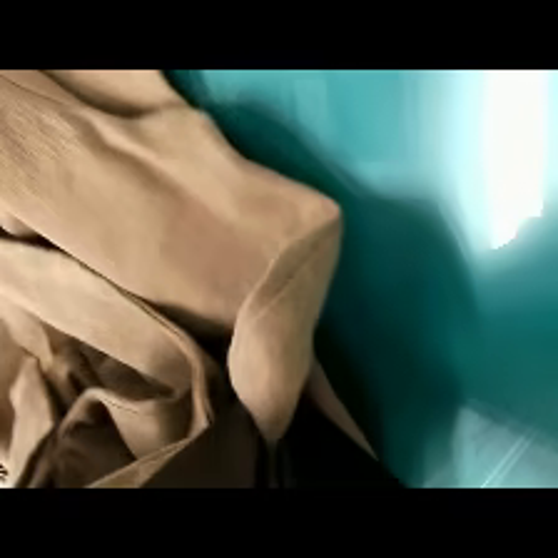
Range to pixel (170, 472)?
Answer:
Approximately 13.5 cm.
